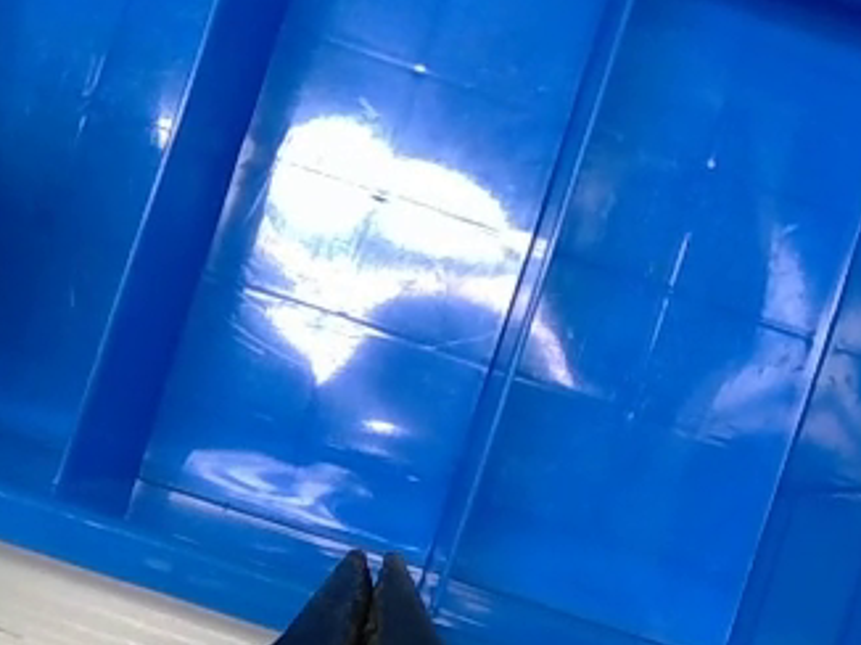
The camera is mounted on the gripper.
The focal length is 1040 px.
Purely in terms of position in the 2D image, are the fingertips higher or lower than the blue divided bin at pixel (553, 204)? Lower
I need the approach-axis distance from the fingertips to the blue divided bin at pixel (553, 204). 132 mm
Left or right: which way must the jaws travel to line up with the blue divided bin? Right
